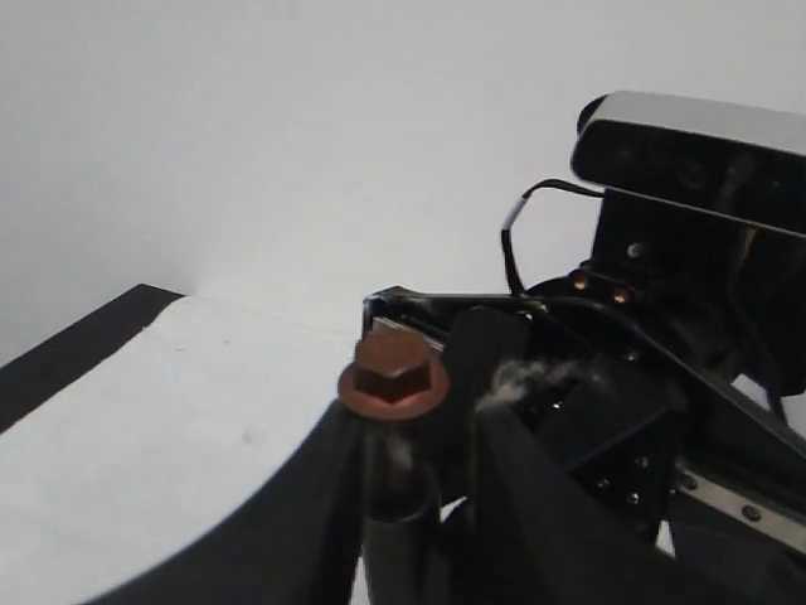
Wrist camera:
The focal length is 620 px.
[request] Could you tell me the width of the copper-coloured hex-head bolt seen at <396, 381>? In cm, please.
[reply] approx. 2 cm
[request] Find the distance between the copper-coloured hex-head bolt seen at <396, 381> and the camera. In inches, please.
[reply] approx. 4 in
